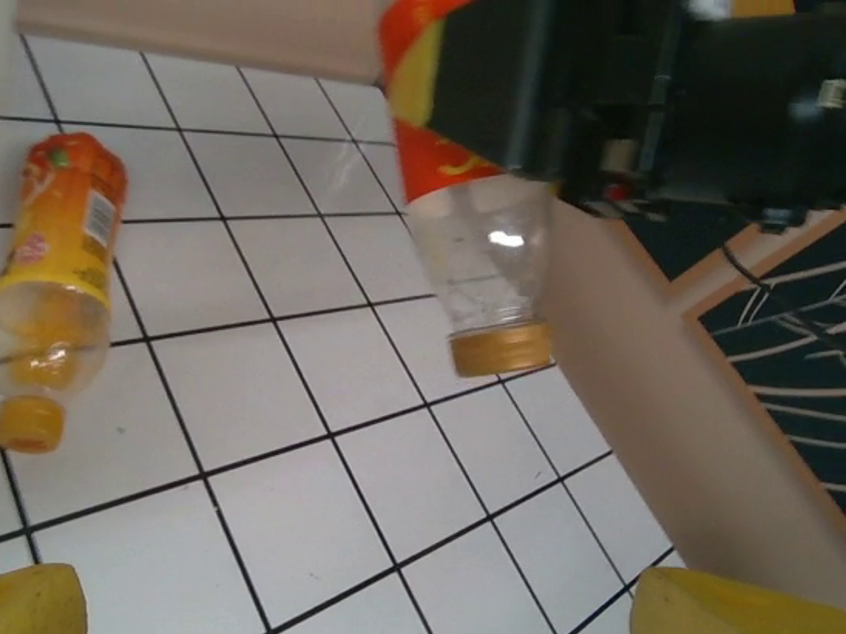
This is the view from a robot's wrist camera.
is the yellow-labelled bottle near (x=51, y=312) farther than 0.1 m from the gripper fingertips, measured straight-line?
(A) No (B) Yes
B
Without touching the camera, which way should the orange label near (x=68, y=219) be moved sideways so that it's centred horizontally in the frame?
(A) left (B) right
B
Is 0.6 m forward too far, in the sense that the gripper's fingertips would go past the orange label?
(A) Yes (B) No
A
